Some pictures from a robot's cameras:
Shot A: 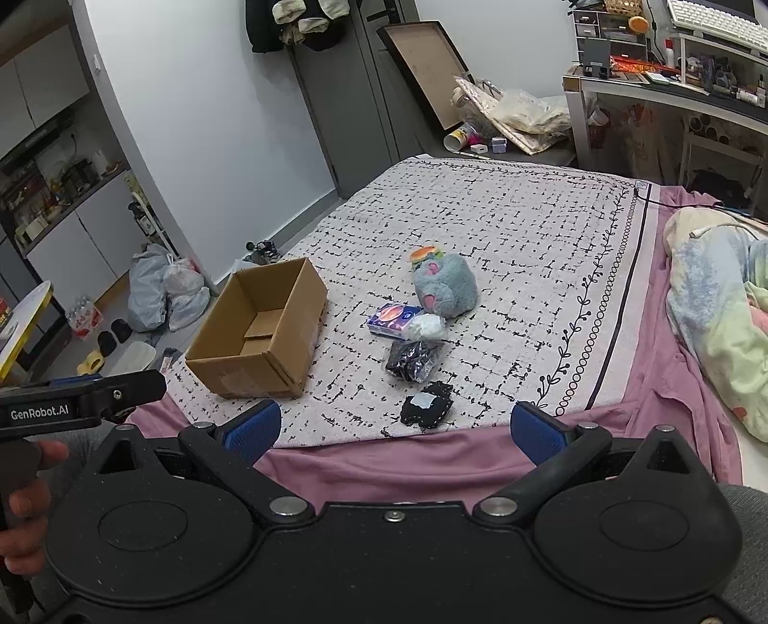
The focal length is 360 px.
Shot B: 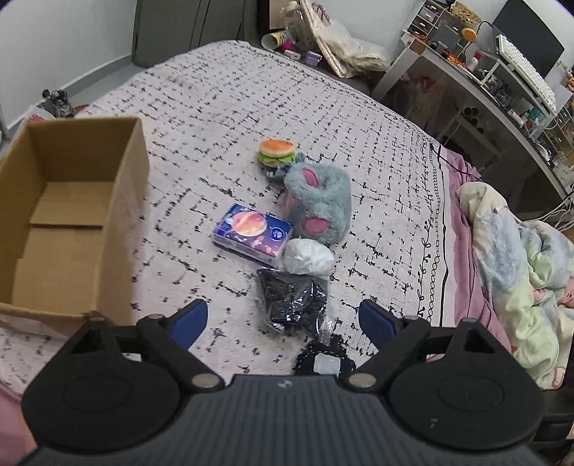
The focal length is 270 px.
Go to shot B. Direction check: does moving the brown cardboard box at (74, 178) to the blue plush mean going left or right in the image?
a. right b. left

a.

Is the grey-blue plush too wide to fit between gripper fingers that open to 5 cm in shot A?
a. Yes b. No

a.

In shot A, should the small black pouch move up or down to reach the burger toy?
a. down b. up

b.

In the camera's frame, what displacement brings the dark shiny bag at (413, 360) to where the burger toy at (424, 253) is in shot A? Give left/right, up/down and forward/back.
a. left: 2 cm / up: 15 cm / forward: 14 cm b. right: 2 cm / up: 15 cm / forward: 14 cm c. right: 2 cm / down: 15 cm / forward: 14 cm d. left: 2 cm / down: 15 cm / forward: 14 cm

b.

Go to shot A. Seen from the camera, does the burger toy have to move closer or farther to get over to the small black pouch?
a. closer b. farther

a.

